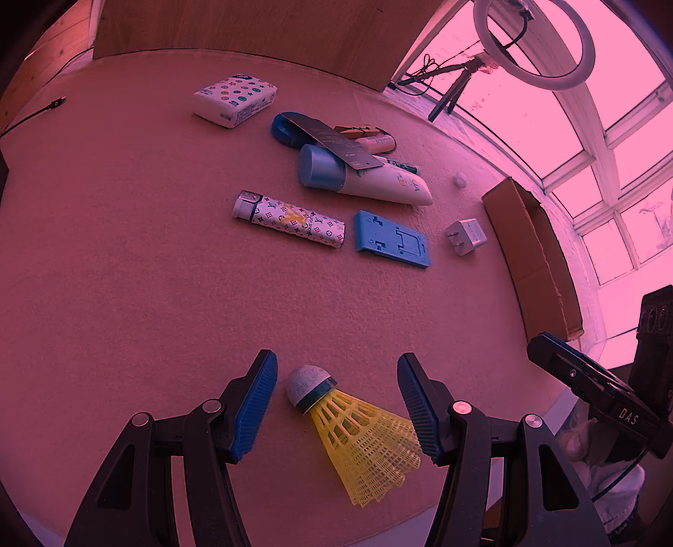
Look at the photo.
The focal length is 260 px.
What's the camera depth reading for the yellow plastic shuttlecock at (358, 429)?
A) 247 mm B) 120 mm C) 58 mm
B) 120 mm
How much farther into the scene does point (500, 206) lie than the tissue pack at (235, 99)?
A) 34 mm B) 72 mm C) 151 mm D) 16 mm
C) 151 mm
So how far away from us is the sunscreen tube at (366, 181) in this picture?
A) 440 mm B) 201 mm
B) 201 mm
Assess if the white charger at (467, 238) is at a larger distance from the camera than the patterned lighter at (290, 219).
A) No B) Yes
B) Yes
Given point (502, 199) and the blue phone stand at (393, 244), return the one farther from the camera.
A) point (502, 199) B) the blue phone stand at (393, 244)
A) point (502, 199)
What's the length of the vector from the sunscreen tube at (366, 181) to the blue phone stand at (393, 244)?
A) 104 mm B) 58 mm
B) 58 mm
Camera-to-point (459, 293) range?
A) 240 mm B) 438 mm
A) 240 mm
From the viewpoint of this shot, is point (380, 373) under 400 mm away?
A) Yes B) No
A) Yes
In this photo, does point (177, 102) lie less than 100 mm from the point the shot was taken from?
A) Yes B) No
B) No
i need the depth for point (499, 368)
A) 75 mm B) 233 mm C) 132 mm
B) 233 mm
